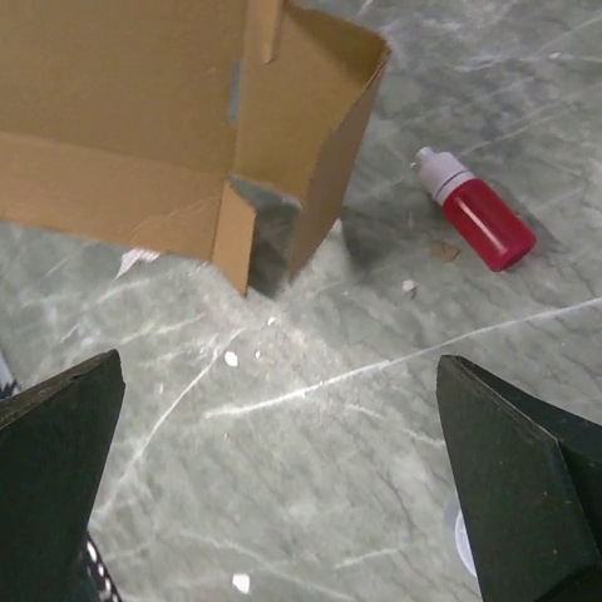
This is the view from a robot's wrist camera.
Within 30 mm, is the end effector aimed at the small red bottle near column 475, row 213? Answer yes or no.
No.
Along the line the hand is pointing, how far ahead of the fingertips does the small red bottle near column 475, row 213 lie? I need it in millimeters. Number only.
76
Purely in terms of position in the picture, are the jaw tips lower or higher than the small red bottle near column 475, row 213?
Lower.
